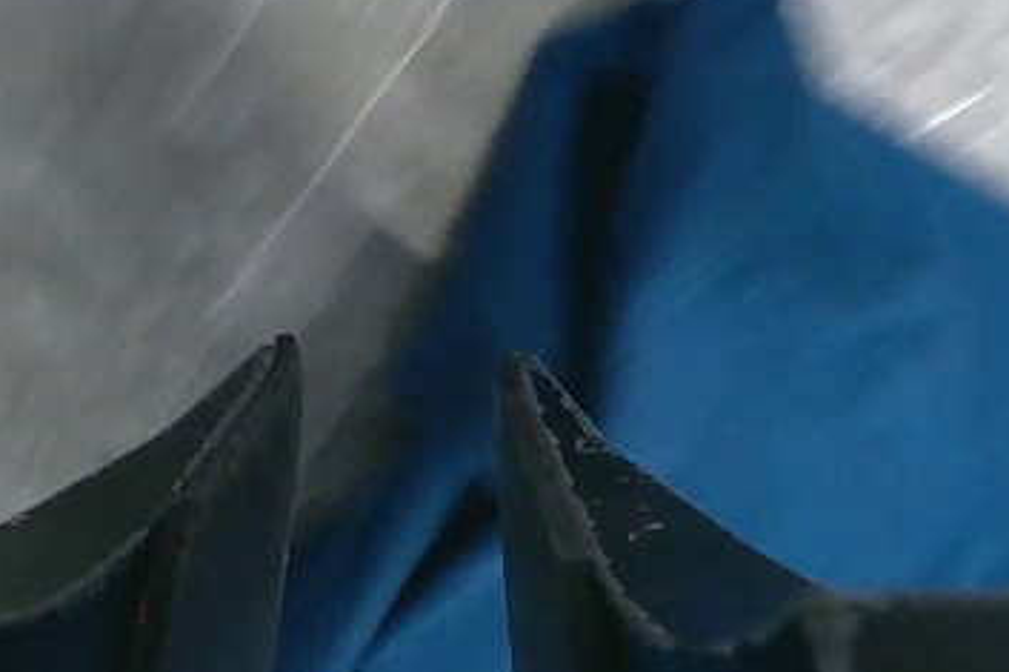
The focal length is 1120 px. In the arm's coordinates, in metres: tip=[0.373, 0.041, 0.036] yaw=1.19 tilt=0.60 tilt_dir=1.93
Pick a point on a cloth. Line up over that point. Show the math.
Cloth: at (876, 370)
Spot straight below the gripper: (327, 284)
Offset right in the image ≈ 0.110 m
Offset up in the image ≈ -0.041 m
Image right, in the arm's axes = (cos(yaw), sin(yaw)) = (cos(1.19), sin(1.19)) = (0.372, 0.928)
Image up, in the arm's axes = (-sin(yaw), cos(yaw)) = (-0.928, 0.372)
Move = offset right * image right + offset up * image up = 0.110 * (0.372, 0.928) + (-0.041) * (-0.928, 0.372) = (0.079, 0.087) m
Target = tip + move = (0.373, 0.041) + (0.079, 0.087) = (0.452, 0.128) m
Distance to move = sqrt(0.079^2 + 0.087^2) = 0.118 m
Lined up before the move (within 0.02 m)? 0.118 >= 0.02, so no
